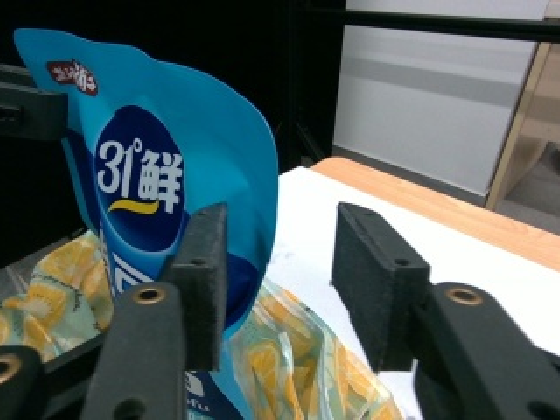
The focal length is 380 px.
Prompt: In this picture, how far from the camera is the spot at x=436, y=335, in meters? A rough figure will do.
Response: 0.07

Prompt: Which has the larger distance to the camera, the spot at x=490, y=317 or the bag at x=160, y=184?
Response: bag at x=160, y=184

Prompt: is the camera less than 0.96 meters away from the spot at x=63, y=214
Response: no

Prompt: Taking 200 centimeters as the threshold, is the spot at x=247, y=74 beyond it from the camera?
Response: no

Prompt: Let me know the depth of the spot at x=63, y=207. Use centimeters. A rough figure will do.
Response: 121

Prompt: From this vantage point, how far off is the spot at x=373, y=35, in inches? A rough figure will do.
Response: 57

